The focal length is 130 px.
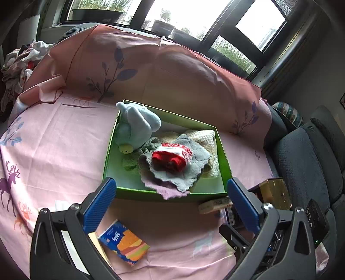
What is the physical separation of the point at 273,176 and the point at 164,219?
2.322 feet

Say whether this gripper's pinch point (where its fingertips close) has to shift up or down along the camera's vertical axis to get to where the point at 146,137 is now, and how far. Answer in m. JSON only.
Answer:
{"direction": "up", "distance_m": 0.040}

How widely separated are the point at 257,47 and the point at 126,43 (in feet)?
4.218

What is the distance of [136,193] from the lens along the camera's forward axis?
18.6cm

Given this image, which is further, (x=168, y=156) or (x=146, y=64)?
(x=146, y=64)

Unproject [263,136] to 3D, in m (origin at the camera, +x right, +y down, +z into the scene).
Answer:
(0.546, -0.024, 0.660)

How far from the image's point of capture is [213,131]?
1.112 feet

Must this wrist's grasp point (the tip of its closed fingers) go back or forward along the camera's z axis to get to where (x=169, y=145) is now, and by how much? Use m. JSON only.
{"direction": "forward", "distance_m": 0.124}

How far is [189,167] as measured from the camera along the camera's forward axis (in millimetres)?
245

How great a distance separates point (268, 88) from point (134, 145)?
1.309 metres

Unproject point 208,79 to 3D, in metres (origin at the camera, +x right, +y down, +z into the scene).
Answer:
(0.129, -0.223, 0.435)

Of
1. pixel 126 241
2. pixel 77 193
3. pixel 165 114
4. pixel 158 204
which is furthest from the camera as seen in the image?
pixel 165 114

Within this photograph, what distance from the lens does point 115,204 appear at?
0.675ft

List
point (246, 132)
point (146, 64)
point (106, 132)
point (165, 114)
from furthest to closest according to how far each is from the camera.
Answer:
1. point (246, 132)
2. point (146, 64)
3. point (165, 114)
4. point (106, 132)

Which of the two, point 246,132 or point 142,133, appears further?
point 246,132

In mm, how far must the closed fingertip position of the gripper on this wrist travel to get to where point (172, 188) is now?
80

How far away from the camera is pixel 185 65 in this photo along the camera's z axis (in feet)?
1.293

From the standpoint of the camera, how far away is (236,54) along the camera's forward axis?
0.988 m

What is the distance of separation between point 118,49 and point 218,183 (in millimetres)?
470

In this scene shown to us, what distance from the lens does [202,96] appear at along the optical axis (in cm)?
45.7

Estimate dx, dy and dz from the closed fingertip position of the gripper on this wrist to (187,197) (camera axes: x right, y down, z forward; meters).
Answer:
(0.027, 0.069, 0.096)

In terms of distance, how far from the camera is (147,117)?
0.798ft

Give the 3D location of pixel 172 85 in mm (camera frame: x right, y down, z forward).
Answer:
(0, -186, 412)

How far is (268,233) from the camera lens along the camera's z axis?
42 mm

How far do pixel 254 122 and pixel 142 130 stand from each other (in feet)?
1.863

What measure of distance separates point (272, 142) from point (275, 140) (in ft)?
0.125
